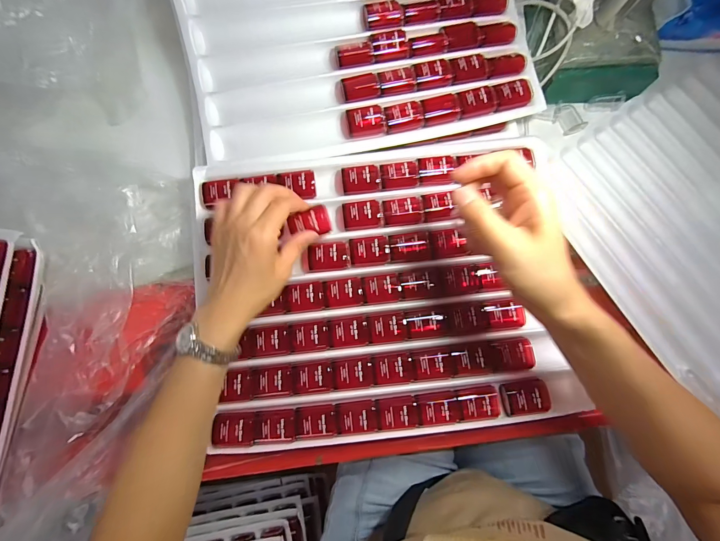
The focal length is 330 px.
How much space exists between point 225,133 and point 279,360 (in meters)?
0.269

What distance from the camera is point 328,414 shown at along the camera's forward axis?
324mm

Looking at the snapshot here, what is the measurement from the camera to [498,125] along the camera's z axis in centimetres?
40.0

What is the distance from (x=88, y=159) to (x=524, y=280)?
1.490 feet

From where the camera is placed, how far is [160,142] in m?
0.410

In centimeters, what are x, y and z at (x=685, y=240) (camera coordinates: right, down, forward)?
(37.4, -3.4, 37.6)

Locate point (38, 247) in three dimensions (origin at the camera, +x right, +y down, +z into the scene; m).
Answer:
(-0.345, -0.024, 0.352)

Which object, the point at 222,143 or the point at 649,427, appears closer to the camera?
the point at 649,427

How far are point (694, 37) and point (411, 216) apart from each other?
43.6 cm

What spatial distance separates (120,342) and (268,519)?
1.118 feet

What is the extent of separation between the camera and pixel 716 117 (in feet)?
1.333

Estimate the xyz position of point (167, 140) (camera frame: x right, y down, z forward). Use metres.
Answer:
(-0.244, -0.165, 0.415)

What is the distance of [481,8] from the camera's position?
395 millimetres

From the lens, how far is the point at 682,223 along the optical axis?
14.95 inches

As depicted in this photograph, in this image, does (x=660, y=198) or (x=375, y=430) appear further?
(x=660, y=198)

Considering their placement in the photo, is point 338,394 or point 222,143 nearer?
point 338,394

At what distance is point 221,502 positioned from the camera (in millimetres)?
560

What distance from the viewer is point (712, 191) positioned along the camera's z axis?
0.384 meters

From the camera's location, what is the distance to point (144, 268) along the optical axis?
0.385 meters

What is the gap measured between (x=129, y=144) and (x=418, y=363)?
1.395ft

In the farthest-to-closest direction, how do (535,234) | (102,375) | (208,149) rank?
(208,149) → (102,375) → (535,234)

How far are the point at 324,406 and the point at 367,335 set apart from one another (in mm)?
82

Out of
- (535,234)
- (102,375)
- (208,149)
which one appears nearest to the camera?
(535,234)
